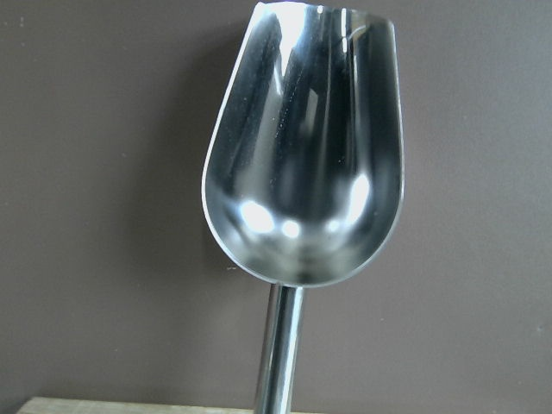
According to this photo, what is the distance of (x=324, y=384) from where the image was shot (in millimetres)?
260

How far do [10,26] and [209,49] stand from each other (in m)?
0.119

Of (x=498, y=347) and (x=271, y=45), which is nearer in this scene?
(x=271, y=45)

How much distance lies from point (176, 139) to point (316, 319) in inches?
5.62

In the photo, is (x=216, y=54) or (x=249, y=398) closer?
(x=216, y=54)

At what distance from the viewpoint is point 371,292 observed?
0.823 feet

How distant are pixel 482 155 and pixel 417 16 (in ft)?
0.294

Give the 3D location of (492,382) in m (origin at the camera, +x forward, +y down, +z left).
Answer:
(0.257, 0.114, -0.139)

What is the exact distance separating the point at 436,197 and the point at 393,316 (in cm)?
7.9

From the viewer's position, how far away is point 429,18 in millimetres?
229

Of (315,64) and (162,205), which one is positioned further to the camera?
(162,205)

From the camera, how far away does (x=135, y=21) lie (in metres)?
0.233

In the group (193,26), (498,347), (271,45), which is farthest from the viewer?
(498,347)

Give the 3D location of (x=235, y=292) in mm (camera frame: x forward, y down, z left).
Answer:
(253, 55, 27)

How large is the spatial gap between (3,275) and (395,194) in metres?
0.249

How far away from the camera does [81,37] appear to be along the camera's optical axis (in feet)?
0.771

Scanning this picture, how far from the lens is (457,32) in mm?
229

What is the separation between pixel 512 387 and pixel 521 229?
0.341ft

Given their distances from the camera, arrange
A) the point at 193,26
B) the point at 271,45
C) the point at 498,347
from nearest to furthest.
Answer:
the point at 271,45
the point at 193,26
the point at 498,347

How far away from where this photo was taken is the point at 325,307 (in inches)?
9.96

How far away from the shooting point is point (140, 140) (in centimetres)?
24.2

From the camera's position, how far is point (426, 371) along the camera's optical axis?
0.843 ft

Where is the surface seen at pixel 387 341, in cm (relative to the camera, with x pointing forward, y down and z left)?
(25.5, 8.7, -7.1)
